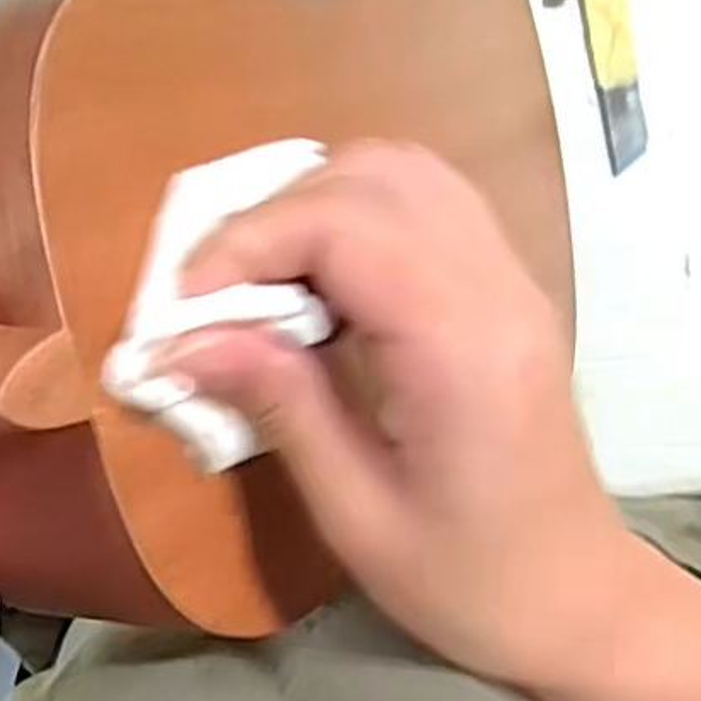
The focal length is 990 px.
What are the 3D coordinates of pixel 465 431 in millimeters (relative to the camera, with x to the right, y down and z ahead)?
(21, 14, 180)

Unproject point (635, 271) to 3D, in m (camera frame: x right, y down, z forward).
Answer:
(0.129, -0.036, 0.446)

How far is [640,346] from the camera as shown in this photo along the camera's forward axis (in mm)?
452

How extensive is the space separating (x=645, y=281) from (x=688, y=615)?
242mm

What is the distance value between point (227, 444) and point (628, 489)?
0.976ft

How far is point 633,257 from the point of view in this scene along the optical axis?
44.5 cm

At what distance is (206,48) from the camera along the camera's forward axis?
0.213 meters

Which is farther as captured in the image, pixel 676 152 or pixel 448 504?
pixel 676 152

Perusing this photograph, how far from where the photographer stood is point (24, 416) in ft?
0.573

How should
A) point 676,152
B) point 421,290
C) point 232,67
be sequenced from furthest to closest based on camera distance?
point 676,152
point 232,67
point 421,290

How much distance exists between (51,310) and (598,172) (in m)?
0.316

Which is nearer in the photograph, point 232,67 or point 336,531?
point 336,531

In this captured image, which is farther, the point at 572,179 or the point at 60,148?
the point at 572,179

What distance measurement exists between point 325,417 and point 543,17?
11.85 inches

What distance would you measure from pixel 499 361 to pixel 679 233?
0.972 feet

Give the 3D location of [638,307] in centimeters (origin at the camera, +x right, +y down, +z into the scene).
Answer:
(13.1, -2.0, 44.9)

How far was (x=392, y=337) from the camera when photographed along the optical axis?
180 mm

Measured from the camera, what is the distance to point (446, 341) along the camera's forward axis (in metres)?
0.178

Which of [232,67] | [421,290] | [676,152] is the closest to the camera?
[421,290]

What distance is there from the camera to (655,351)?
1.481ft

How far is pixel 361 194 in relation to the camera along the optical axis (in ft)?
0.619

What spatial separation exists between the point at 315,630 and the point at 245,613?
0.027 metres

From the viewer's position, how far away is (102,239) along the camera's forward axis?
7.44 inches
